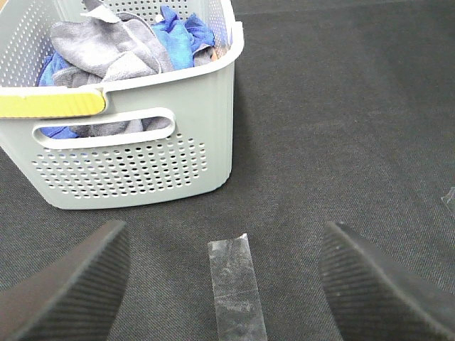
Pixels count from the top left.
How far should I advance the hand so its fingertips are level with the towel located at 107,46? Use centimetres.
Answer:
36.6 cm more.
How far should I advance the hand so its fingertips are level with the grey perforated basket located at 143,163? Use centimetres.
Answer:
23.2 cm more.
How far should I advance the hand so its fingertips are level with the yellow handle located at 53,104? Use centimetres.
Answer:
17.1 cm more.
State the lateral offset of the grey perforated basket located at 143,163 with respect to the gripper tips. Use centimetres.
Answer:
Best guess: 8.1 cm left.
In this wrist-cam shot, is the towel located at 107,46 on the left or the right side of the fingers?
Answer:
Left!
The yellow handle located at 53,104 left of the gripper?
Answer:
Yes
